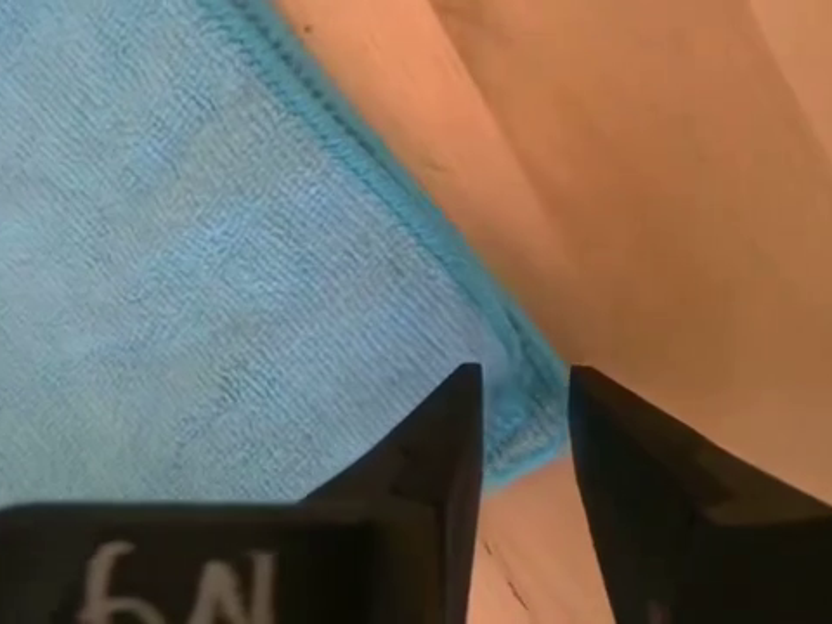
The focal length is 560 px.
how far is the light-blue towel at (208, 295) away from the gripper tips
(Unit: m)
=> 0.077 m
